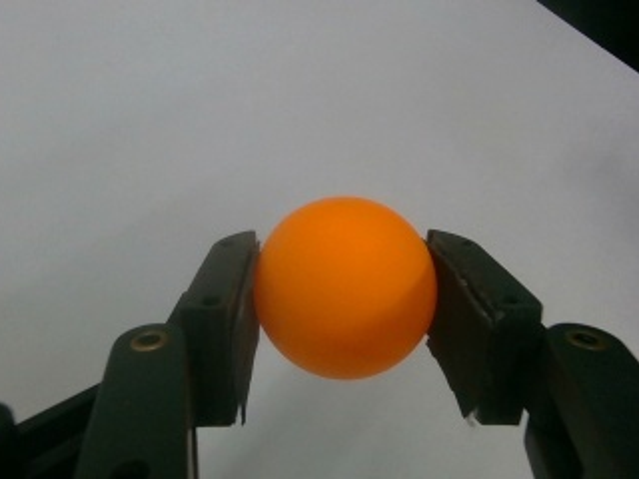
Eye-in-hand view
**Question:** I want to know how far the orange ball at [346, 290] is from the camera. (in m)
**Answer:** 0.075 m

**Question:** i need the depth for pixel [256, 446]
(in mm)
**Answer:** 170 mm

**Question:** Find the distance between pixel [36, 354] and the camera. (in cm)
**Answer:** 16.1 cm

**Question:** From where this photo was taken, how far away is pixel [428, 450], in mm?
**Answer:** 190 mm

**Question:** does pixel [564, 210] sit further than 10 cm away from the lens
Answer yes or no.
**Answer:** yes

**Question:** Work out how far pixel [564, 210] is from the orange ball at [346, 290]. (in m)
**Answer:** 0.281 m

